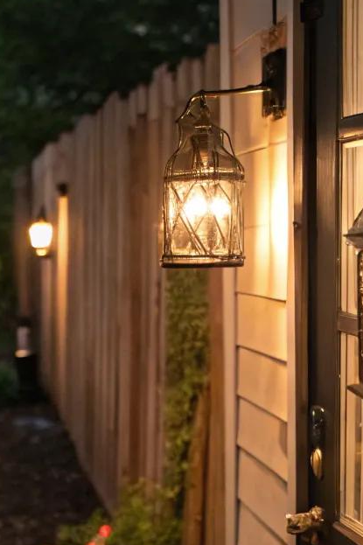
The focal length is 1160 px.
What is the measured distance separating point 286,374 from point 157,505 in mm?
2281

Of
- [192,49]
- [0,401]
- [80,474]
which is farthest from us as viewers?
[192,49]

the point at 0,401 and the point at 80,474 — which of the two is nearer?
the point at 80,474

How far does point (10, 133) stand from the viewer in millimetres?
16941

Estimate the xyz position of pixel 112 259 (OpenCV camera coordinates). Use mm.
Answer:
(-385, -71, 6493)

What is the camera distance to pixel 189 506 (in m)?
4.48

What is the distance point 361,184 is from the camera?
2.53 meters

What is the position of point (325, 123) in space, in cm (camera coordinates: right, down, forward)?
(33, -34, 268)

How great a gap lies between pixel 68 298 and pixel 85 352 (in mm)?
947

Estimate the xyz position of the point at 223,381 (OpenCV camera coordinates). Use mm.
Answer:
(150, 391, 4130)

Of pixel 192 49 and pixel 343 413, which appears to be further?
pixel 192 49

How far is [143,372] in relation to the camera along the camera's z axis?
5714 millimetres

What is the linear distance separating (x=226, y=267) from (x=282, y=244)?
195 millimetres

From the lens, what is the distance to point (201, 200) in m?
2.93

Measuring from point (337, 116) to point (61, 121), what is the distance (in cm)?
1424

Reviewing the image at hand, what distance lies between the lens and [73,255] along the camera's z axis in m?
8.15

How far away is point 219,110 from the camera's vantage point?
4039 millimetres

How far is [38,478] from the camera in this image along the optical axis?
7.87m

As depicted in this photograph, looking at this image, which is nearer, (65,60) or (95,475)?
(95,475)

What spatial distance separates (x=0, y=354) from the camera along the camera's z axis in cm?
1330

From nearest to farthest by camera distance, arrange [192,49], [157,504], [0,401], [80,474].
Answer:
[157,504] → [80,474] → [0,401] → [192,49]

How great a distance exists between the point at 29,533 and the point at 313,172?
14.5 ft

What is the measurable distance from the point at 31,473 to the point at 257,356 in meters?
5.00
